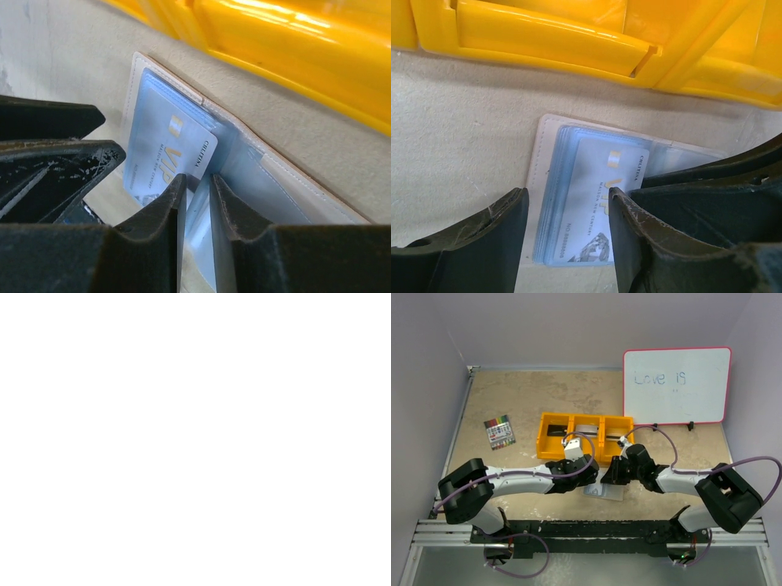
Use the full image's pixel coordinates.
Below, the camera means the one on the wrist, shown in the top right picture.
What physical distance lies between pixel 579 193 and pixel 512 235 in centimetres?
7.0

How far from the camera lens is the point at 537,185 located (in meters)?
0.173

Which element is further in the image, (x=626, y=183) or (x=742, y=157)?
(x=626, y=183)

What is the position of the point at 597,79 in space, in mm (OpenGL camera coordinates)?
(7, 44, -174)

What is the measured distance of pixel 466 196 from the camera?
0.158 metres

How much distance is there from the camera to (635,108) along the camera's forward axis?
188mm

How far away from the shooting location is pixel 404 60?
0.440ft

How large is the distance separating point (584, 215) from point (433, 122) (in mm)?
108

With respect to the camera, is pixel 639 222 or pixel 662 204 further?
pixel 662 204

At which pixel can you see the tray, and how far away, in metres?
[563,45], 0.123 metres

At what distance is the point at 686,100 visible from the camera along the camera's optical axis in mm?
203

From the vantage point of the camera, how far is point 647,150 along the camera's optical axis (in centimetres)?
18.4

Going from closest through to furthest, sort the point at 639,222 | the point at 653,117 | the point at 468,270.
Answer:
the point at 468,270
the point at 639,222
the point at 653,117

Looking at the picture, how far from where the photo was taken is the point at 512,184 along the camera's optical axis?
0.167 meters

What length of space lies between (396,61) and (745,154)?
0.205 metres

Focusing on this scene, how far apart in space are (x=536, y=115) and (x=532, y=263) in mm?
103

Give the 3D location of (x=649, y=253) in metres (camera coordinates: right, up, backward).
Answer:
(0.015, -0.026, -0.063)

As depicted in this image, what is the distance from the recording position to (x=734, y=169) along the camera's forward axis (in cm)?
15.9
